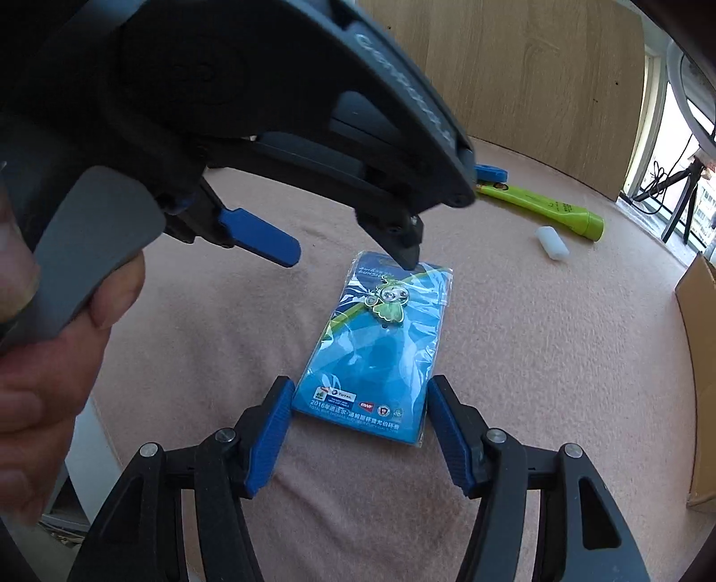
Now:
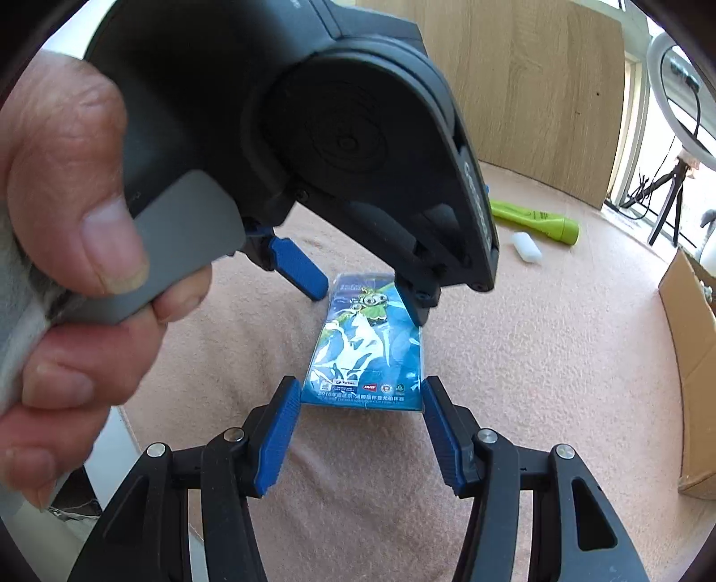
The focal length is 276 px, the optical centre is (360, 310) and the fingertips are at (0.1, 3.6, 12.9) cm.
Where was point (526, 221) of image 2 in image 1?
[549, 212]
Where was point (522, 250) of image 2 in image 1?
[548, 246]
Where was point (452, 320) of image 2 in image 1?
[480, 331]
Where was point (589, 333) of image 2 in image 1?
[617, 343]
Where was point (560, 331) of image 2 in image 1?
[590, 341]
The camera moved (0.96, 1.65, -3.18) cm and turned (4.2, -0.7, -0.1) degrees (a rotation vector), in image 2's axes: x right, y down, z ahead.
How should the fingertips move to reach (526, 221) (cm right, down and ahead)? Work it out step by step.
Same point in image 1: (549, 212)
Lens distortion: too large to triangulate
Depth: about 25.5 cm
Right of the camera: about 18.5 cm
Down from the camera: about -9.9 cm
From the fingertips = (right, down, depth) - fingertips = (18.5, -9.9, 25.5) - (0.1, 3.6, 12.9) = (18.4, -13.5, 12.6) cm
Between the fingers? no
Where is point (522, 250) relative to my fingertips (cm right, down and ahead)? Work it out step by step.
Same point in image 1: (548, 246)
Lens distortion: too large to triangulate
Depth: about 22.7 cm
Right of the camera: about 15.5 cm
Down from the camera: about -5.8 cm
From the fingertips = (right, down, depth) - fingertips = (15.5, -5.8, 22.7) - (0.1, 3.6, 12.9) = (15.4, -9.4, 9.8) cm
Between the fingers? no
